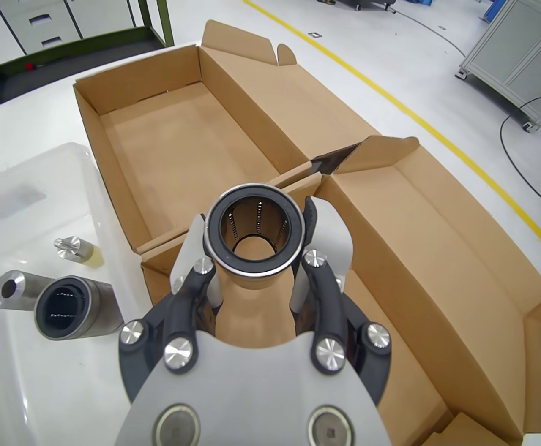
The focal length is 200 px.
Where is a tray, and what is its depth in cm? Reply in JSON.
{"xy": [42, 177], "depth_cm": 20.0}
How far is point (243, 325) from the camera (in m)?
0.222
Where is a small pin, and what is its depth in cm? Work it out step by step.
Position in the image: (74, 249)
Endpoints: (70, 260), (76, 236)
Size in pixels = sqrt((76 - 70)^2 + (260 - 236)^2) = 25 px
Physical size: about 2.6 cm
Distance = focal length * physical size / size in pixels = 200 * 2.6 / 25 = 20.8 cm
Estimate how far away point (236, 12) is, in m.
1.946
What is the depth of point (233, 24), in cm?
180.2
